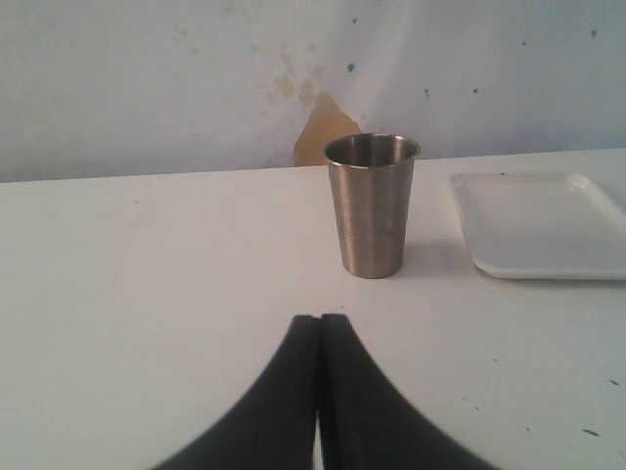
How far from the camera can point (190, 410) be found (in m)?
0.343

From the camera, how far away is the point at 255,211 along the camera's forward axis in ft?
2.019

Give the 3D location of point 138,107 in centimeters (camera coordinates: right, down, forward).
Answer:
(-26.6, -16.3, 74.4)

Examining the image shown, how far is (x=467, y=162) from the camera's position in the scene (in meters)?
0.724

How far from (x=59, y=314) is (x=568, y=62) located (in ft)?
2.388

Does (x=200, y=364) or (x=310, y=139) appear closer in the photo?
(x=200, y=364)

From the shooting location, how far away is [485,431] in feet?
1.033

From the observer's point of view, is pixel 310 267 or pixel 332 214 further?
pixel 332 214

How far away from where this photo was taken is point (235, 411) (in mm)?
74

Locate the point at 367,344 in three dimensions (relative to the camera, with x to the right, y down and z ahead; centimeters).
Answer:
(4.5, 10.6, 39.0)

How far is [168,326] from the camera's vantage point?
1.395 ft

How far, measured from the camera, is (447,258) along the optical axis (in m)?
0.495

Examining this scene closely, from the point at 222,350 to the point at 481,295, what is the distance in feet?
0.768

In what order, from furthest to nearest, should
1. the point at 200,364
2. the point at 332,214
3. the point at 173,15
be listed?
the point at 173,15 → the point at 332,214 → the point at 200,364

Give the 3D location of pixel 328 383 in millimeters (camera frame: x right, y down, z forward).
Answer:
(3, 33, 93)

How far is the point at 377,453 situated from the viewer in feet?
0.205

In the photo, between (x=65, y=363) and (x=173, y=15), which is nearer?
(x=65, y=363)

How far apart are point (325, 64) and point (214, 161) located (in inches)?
9.25

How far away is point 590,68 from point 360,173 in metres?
0.505

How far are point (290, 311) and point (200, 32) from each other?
1.488ft

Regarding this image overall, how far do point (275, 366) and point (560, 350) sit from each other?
1.169ft

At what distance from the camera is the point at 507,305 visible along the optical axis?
1.396 ft

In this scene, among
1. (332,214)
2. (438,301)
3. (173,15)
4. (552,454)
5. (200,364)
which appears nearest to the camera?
(552,454)
